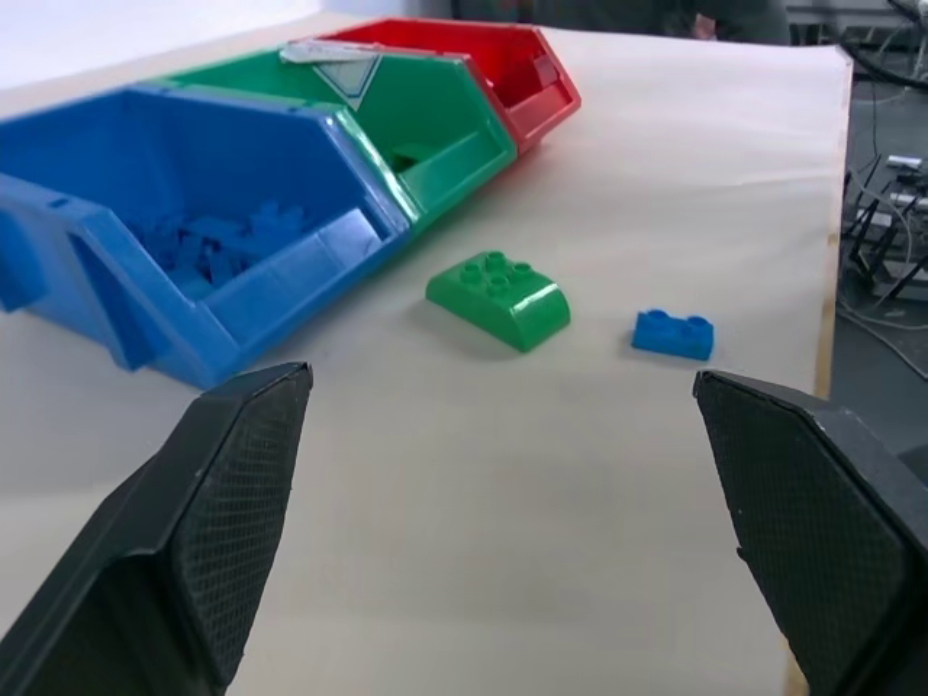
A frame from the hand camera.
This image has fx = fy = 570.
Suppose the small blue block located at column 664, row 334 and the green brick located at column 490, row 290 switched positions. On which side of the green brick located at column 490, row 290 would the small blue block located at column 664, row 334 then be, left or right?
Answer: left
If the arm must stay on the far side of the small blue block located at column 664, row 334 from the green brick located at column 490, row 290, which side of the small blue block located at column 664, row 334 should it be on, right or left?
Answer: right
